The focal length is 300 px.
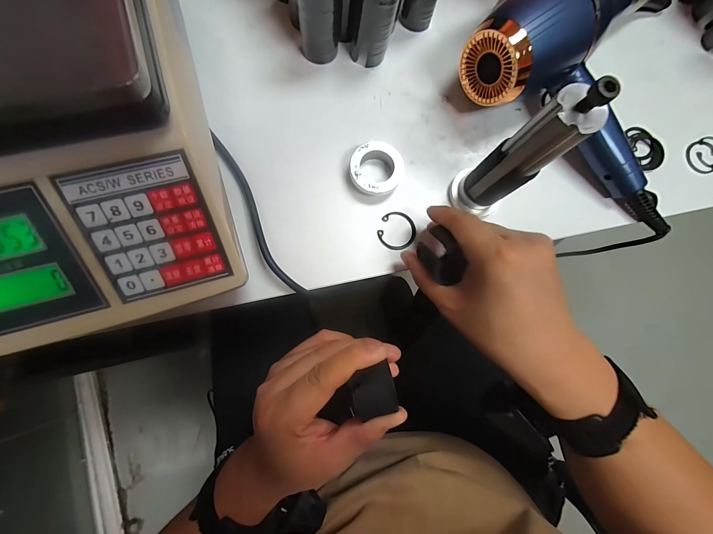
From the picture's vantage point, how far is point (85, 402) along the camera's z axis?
869 mm

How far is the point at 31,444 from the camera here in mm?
789

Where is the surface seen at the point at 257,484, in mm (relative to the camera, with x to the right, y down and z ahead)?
(-70, 155, 217)

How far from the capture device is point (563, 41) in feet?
0.854

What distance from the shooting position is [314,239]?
11.17 inches

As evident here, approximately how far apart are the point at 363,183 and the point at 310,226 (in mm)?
63

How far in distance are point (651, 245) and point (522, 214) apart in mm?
1250

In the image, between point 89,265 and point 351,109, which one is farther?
point 351,109

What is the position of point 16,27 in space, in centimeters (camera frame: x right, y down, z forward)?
(-57.5, -40.5, 51.5)

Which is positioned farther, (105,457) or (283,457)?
(105,457)

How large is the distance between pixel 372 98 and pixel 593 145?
0.215 m

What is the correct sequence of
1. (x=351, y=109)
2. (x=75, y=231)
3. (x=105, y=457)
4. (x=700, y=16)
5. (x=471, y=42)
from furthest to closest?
(x=105, y=457), (x=700, y=16), (x=351, y=109), (x=471, y=42), (x=75, y=231)

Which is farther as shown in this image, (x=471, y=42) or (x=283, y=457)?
(x=471, y=42)

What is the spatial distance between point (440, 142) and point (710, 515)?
13.72 inches

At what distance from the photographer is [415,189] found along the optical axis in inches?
11.65

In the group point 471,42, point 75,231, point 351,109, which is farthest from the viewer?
point 351,109

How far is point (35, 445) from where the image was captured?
79.6 centimetres

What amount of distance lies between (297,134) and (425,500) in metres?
0.354

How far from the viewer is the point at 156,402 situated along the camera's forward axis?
95.1 cm

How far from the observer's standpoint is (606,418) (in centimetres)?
20.7

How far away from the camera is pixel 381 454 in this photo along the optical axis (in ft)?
1.084

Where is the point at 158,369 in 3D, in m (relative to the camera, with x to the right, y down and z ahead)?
(-0.639, 0.332, 0.983)

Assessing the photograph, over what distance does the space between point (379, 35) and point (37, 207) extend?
11.61 inches
